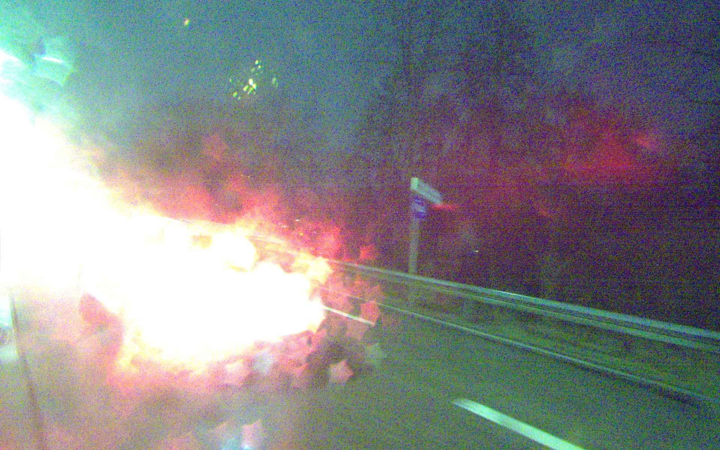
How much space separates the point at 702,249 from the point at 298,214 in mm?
16054

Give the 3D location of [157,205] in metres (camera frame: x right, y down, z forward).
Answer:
(-20.43, -2.85, 36.99)

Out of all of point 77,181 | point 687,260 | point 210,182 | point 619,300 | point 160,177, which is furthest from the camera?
point 77,181

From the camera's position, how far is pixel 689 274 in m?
8.62

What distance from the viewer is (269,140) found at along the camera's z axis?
2045cm

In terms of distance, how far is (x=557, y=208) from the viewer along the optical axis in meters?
21.3

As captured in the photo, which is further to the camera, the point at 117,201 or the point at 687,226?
the point at 117,201

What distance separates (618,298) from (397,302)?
6650mm

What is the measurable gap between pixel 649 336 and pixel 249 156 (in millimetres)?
19219

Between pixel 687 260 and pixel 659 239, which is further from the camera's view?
pixel 659 239

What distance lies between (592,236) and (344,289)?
1435 cm

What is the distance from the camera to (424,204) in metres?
10.1

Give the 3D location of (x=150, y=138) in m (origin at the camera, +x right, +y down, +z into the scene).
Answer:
(-23.18, -10.19, 40.55)

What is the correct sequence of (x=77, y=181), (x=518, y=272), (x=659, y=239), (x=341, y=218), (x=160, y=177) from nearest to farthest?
(x=659, y=239)
(x=341, y=218)
(x=160, y=177)
(x=518, y=272)
(x=77, y=181)

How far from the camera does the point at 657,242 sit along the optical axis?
28.9 feet

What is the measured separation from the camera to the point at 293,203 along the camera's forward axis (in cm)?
2314

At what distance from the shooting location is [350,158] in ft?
81.7

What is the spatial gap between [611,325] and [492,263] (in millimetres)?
21628

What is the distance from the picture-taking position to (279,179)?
73.7 feet

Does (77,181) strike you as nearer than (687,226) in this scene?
No

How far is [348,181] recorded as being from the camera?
26.9 metres

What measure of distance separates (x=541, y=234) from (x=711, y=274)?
955cm

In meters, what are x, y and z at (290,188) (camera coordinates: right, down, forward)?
(-4.32, -2.70, 22.37)
